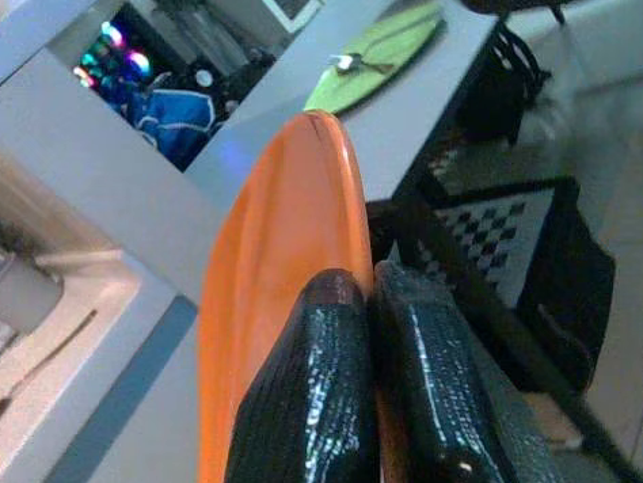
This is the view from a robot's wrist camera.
Prompt: How far into the scene is the surface at [44, 103], counting from the camera (metres)? Number only.
Response: 0.478

Prompt: How far into the scene is the surface at [476, 69], counting from the camera (metres)? Number only.
Response: 0.595

Prompt: How far into the scene is the surface at [145, 400], counting from the camera (metres)? Number only.
Response: 0.537

